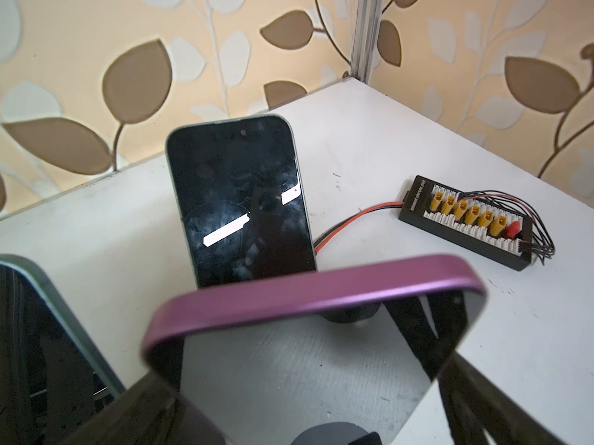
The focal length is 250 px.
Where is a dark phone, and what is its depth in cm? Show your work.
Location: (231, 160)
Edge pixels: (179, 211), (301, 189)
Apparent size = √((301 - 179)² + (211 - 189)²) = 124 px
True size ≈ 6.9 cm
Depth = focal length · true size / apparent size = 250 · 6.9 / 124 = 13.9 cm
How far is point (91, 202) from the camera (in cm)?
32.0
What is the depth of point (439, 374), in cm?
8.3
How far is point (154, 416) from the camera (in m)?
0.076
